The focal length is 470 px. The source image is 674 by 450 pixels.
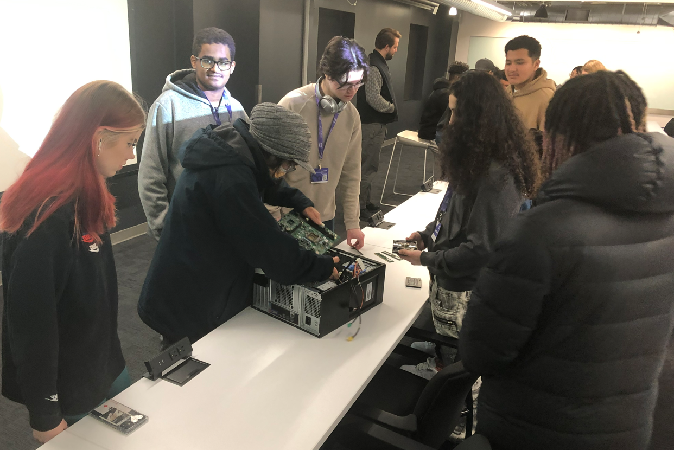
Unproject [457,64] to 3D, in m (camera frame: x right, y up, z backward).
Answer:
(1.30, 1.74, -5.13)

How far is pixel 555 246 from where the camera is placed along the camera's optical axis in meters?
0.95

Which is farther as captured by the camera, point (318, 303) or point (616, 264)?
point (318, 303)

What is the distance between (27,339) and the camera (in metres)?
1.09

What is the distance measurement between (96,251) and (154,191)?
93 centimetres

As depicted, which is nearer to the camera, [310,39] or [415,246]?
[415,246]

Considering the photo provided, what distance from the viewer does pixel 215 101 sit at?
92.6 inches

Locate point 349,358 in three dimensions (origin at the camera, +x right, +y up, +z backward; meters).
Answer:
(0.04, -0.41, -1.45)

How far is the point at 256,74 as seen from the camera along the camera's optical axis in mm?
4418

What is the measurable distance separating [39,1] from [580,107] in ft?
10.2

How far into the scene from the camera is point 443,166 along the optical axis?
5.56 feet

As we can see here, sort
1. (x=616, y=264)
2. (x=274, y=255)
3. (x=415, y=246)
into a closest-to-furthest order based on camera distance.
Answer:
(x=616, y=264) < (x=274, y=255) < (x=415, y=246)

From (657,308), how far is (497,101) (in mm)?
844

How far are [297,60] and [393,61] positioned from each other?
11.4 ft

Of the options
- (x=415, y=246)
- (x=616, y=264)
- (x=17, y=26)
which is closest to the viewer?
(x=616, y=264)

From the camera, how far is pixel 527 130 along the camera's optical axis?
1700 millimetres

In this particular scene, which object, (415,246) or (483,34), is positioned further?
(483,34)

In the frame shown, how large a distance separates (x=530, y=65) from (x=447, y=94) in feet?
5.16

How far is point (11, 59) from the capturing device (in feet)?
9.04

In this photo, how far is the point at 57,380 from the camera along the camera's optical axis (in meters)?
1.18

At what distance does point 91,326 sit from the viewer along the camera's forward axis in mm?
1228

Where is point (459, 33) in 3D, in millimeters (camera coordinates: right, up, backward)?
(2696, 4214, -10414)

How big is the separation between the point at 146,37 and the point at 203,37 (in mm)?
1712
